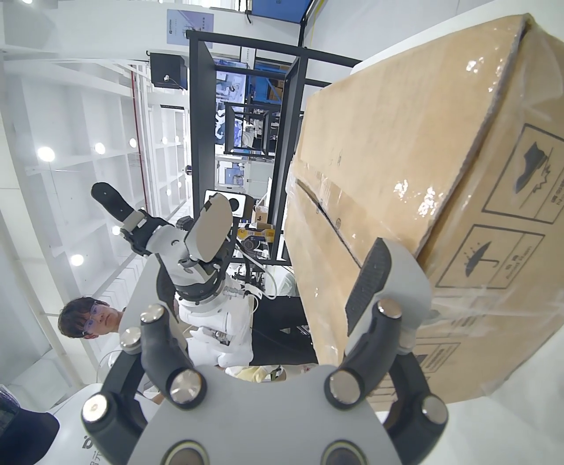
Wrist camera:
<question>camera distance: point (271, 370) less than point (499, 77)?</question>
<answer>No.</answer>
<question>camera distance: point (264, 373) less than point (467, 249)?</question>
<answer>No.</answer>
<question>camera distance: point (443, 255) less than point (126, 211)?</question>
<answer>Yes.</answer>
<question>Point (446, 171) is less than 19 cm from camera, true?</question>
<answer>Yes.</answer>
